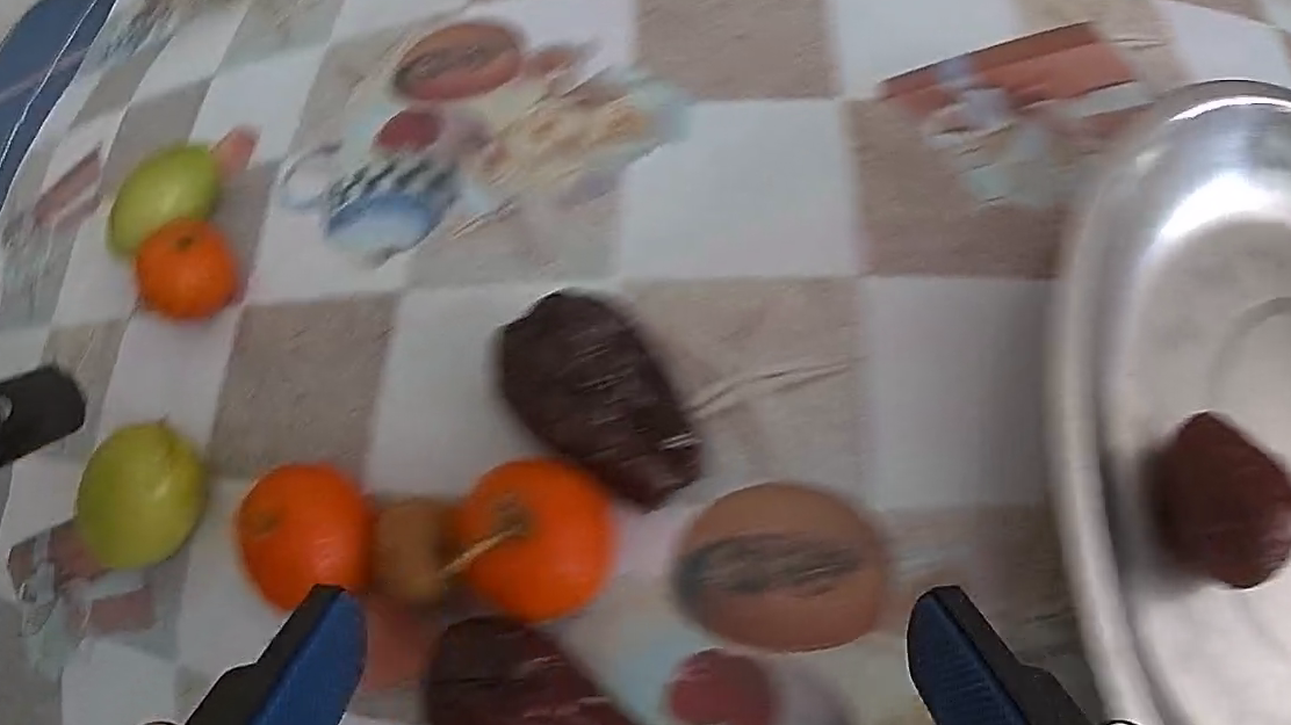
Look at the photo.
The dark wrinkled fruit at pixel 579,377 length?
51 millimetres end to end.
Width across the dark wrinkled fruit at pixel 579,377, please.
Probably around 31 millimetres.
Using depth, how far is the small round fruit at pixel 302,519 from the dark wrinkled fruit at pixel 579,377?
73 millimetres
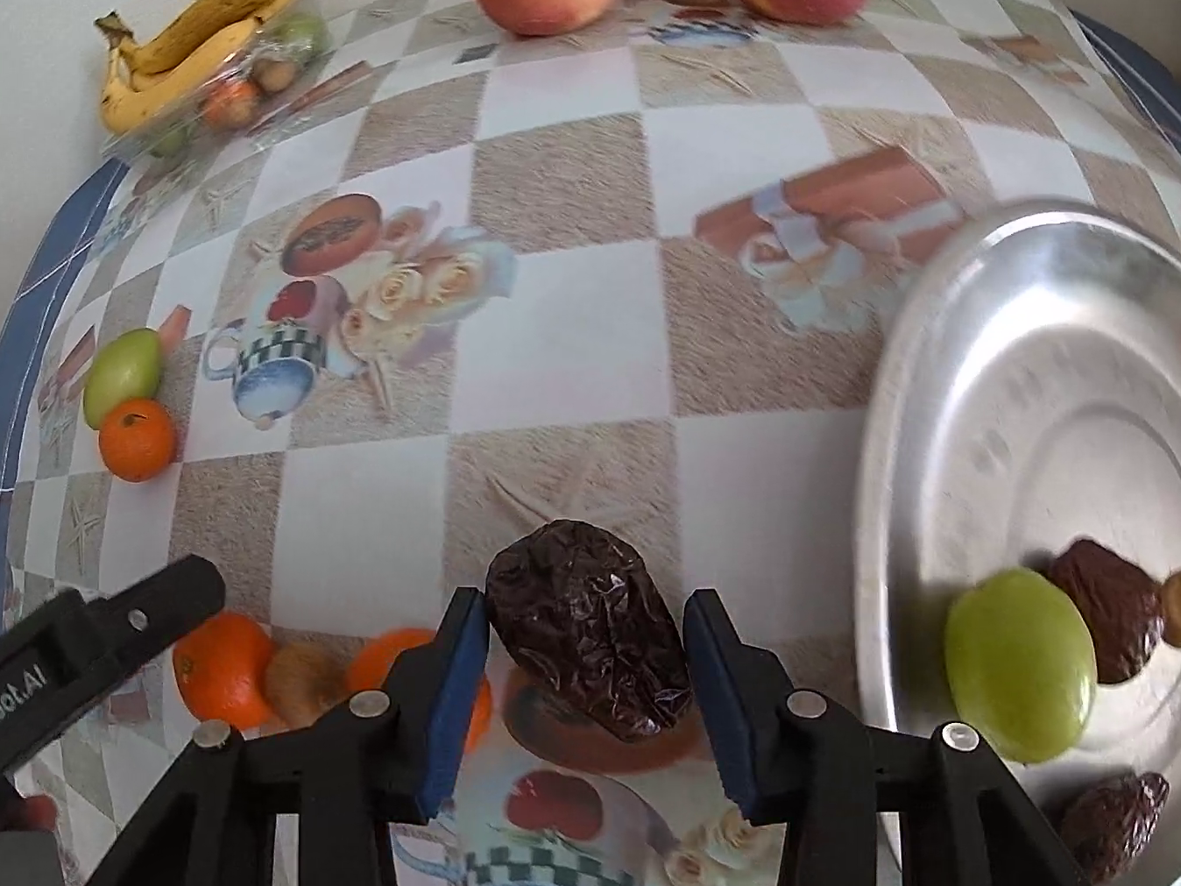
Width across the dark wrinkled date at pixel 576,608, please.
Probably around 31 millimetres.
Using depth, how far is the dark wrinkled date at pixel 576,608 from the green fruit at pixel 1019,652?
98 millimetres
